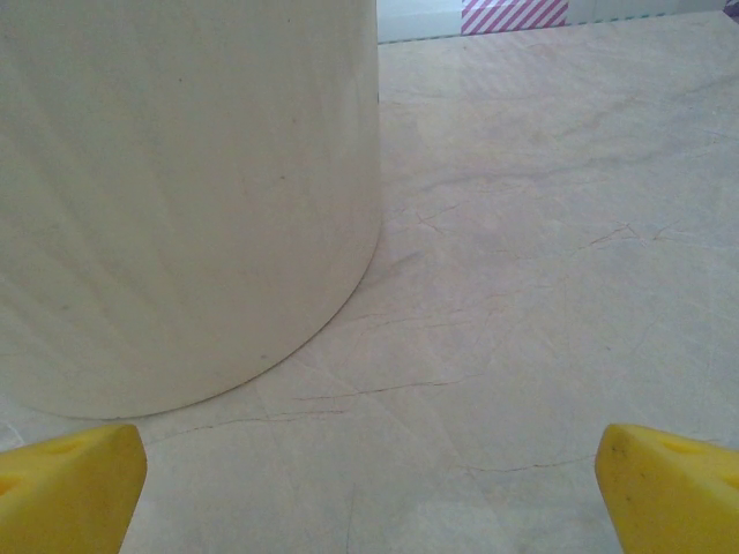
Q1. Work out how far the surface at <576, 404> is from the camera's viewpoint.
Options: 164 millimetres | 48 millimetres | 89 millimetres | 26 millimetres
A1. 164 millimetres

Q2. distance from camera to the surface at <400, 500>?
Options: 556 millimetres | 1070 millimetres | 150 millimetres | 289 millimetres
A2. 150 millimetres

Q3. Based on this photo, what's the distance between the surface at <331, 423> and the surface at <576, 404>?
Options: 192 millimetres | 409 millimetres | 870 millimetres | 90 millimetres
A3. 90 millimetres

